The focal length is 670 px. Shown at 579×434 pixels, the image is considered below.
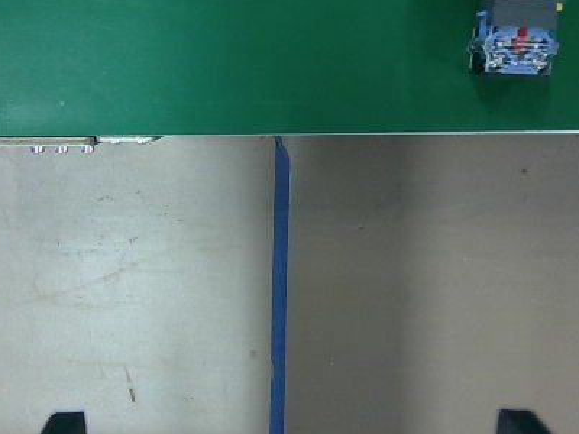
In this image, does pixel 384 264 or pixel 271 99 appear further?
pixel 384 264

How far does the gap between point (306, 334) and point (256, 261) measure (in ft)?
0.206

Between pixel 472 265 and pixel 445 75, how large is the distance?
0.497ft

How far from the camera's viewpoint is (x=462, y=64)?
0.373m

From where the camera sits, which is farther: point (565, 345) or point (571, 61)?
point (565, 345)

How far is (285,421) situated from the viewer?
19.07 inches

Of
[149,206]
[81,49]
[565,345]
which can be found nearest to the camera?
[81,49]

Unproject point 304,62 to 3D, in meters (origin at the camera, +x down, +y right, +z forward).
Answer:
(-0.085, 0.008, 0.367)

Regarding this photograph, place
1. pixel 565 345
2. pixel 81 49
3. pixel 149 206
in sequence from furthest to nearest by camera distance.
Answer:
1. pixel 565 345
2. pixel 149 206
3. pixel 81 49

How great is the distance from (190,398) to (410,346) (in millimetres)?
158

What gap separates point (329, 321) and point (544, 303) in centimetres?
14.9

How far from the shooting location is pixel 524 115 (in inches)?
14.97

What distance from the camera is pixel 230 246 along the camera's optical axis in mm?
457

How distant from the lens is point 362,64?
369 mm

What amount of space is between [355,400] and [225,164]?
191 mm

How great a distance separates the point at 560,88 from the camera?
0.379 meters

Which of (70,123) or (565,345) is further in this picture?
(565,345)

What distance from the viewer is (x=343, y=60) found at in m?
0.368

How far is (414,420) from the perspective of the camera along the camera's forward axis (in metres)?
0.490

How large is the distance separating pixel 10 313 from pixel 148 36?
0.736ft

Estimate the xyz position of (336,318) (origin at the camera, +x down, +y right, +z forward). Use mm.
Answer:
(70, 32, 472)

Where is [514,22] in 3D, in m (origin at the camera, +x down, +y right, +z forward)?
(-0.100, 0.115, 0.348)

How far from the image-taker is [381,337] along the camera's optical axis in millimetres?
476
